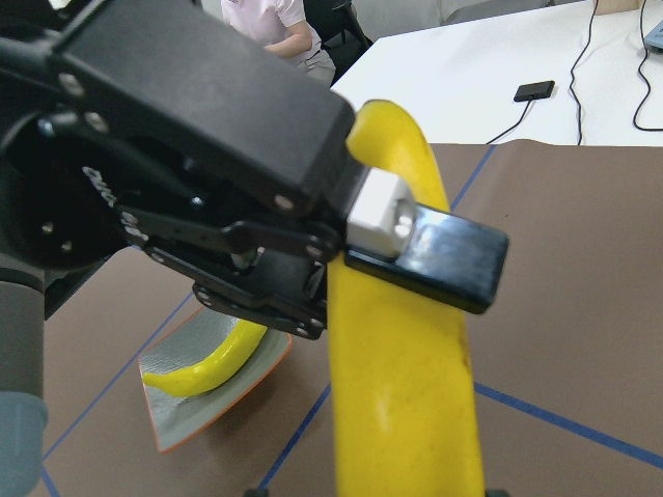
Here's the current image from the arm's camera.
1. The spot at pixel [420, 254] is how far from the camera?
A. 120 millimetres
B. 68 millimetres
A
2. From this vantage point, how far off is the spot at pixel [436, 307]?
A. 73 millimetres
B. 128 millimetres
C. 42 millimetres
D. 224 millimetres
B
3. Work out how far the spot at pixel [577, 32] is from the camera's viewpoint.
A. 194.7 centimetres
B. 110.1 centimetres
B
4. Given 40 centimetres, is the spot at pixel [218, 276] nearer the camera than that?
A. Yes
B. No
A
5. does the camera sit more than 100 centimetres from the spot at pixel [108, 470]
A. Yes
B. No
B
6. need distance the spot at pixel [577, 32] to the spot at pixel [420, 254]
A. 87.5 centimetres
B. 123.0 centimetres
B
